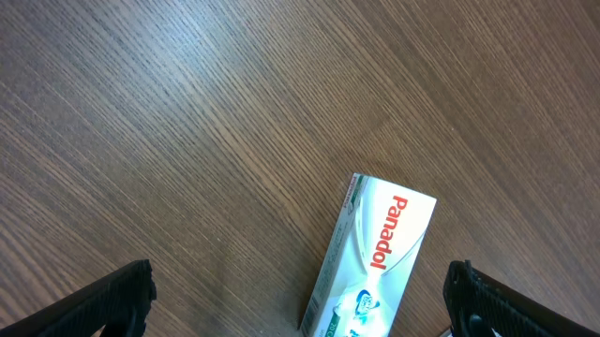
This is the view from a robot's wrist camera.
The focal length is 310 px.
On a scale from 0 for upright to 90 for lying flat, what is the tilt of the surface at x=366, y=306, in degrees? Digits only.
89
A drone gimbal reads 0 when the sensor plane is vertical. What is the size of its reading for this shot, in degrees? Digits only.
79
